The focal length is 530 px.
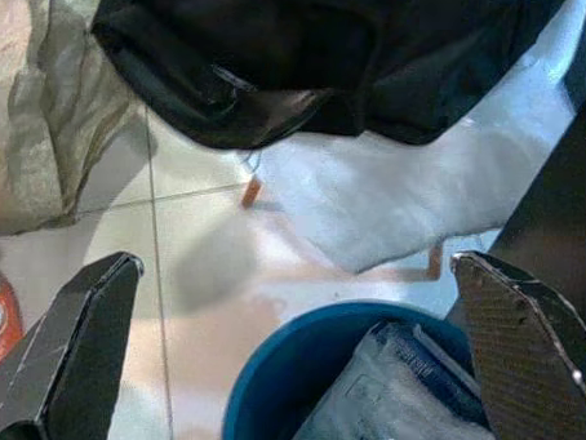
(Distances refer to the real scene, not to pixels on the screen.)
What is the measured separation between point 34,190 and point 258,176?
1.093 ft

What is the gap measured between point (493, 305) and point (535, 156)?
0.52 meters

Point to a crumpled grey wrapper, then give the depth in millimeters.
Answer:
(396, 434), 617 millimeters

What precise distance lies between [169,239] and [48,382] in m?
0.90

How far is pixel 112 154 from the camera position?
1.06m

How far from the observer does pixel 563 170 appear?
467 mm

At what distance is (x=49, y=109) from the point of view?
83.5 cm

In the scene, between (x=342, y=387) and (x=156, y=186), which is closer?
(x=342, y=387)

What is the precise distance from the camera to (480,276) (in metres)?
0.10

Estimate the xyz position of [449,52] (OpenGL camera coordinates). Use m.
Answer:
(0.135, 0.146, -0.465)

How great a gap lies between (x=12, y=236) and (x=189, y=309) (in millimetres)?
378

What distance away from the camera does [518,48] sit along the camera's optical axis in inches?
21.43

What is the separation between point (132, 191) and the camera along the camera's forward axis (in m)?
1.01

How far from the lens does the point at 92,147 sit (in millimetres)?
934

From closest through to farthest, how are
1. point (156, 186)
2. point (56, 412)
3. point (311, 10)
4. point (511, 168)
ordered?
point (56, 412)
point (311, 10)
point (511, 168)
point (156, 186)

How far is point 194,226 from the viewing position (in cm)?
96.6

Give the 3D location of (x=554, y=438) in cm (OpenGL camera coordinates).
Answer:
(3.7, -3.1, -7.9)

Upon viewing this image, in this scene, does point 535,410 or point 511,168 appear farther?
point 511,168
